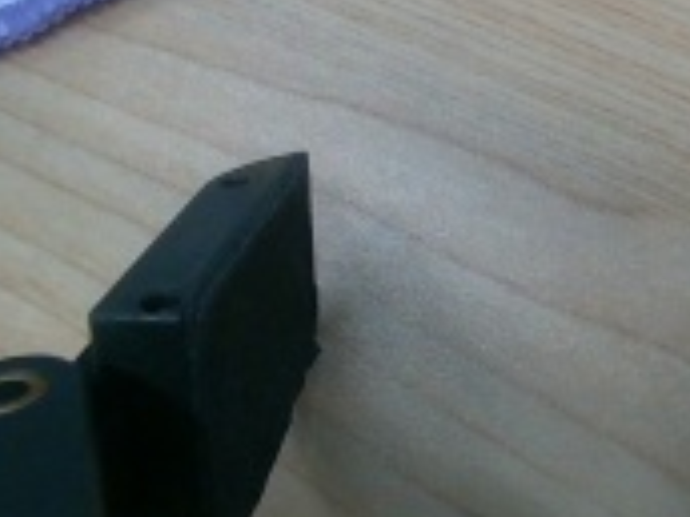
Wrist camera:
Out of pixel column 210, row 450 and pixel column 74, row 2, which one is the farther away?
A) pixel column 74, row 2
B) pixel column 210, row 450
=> A
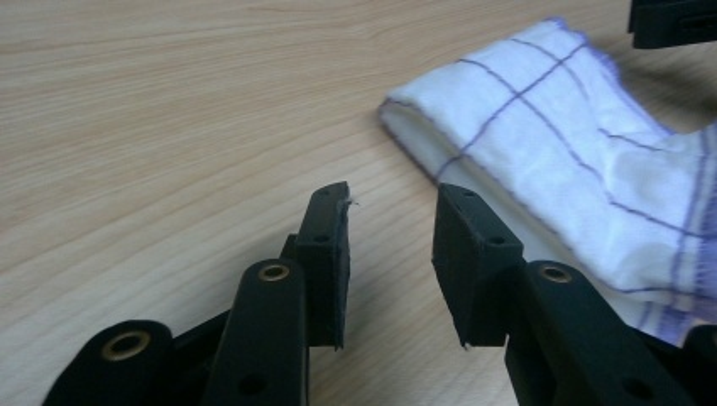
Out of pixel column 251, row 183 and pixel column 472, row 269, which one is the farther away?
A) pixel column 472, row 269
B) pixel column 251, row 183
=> B
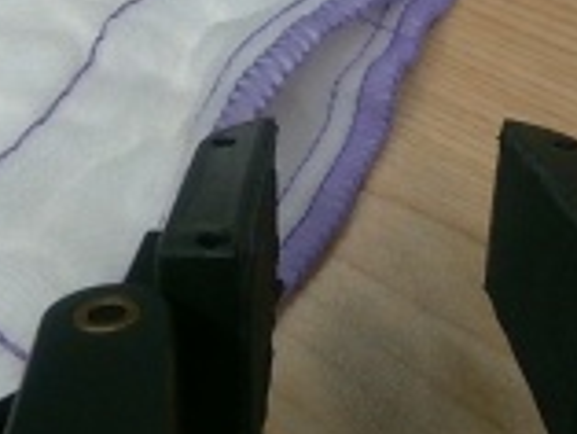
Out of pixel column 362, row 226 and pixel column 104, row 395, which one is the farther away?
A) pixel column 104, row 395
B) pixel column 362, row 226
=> B
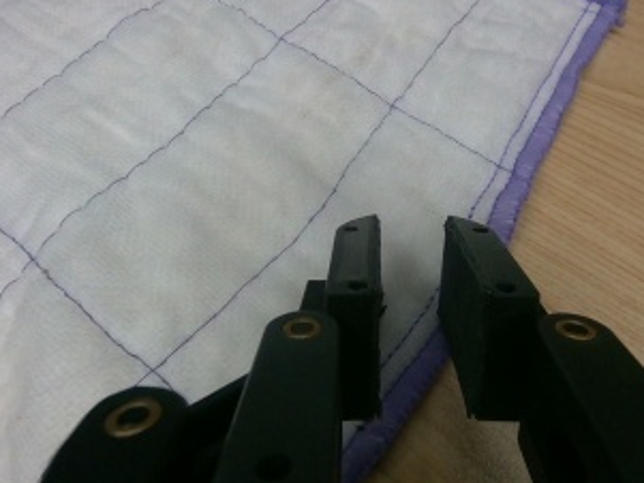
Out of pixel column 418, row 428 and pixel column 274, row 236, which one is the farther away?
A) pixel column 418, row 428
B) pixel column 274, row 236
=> B
